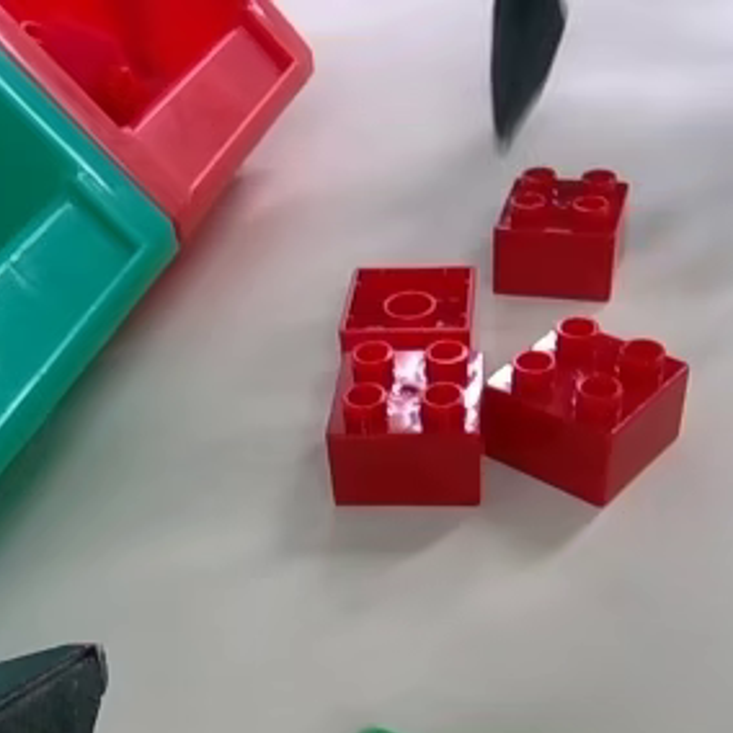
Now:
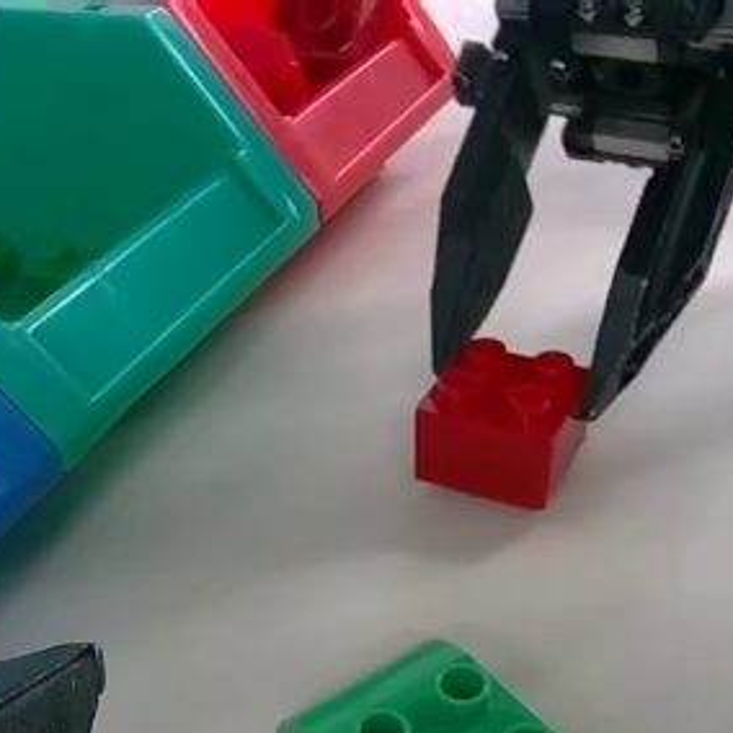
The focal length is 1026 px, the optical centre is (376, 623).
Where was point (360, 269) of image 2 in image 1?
[229, 285]
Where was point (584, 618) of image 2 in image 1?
[531, 666]
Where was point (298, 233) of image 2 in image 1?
[157, 258]
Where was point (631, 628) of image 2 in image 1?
[583, 671]
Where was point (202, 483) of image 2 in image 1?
[85, 555]
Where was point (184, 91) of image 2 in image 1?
[4, 111]
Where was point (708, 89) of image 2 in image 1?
moved
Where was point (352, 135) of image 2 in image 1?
[201, 140]
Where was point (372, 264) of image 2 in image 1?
[242, 277]
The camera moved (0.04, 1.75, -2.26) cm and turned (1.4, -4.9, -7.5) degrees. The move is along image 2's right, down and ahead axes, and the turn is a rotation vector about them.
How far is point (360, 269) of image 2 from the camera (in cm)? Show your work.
Match in image 1: (229, 285)
Lens distortion: small
Corrected for the turn = (229, 285) rotated by (-1.4, 4.9, 7.5) degrees = (361, 304)
Shift in y = 304 − 269 = 35 px
Pixels from centre = 304 − 623 = -319 px
Depth = (focal length × move down − pixels from centre × move ahead) / shift = (1026 × 1.75 − (-319) × (-2.26)) / 35 = (1795.5 − 720.94) / 35 = 1074.56 / 35 = 30.7 cm
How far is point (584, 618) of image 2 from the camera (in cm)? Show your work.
Match in image 1: (531, 666)
Lens distortion: small
Corrected for the turn = (531, 666) rotated by (-1.4, 4.9, 7.5) degrees = (613, 718)
Shift in y = 718 − 618 = 100 px
Pixels from centre = 718 − 623 = 95 px
Depth = (focal length × move down − pixels from centre × move ahead) / shift = (1026 × 1.75 − 95 × (-2.26)) / 100 = (1795.5 − (-214.7)) / 100 = 2010.2 / 100 = 20.1 cm
